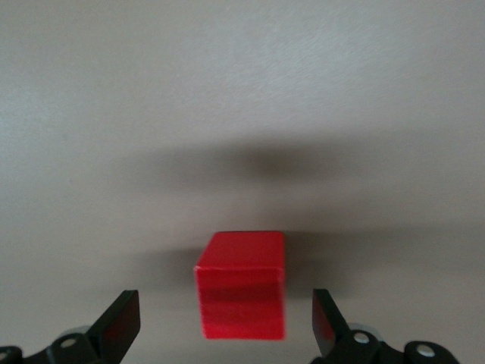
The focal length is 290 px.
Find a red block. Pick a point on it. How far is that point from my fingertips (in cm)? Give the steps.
Where the fingertips would meet: at (226, 296), depth ≈ 16.4 cm
Red block: at (239, 268), depth ≈ 16.0 cm
Forward = object depth − fingertip depth = 16.0 − 16.4 = -0.4 cm
Right of the fingertips ≈ 0.8 cm
Down from the fingertips ≈ -1.7 cm
Straight-line distance = √(forward² + right² + down²) = √((-0.4)² + 0.8² + (-1.7)²) = 1.9 cm
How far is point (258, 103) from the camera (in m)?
0.182
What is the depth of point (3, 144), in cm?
20.9
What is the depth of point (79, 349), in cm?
9.9
